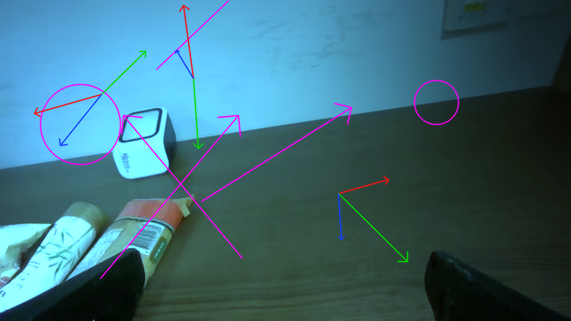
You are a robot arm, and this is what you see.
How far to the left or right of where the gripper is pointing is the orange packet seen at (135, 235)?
left: 17.0 centimetres
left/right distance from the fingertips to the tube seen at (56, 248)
left: 25.8 centimetres
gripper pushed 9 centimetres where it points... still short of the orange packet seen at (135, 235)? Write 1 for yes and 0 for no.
1
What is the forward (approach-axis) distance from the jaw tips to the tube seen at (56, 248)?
18.0 centimetres
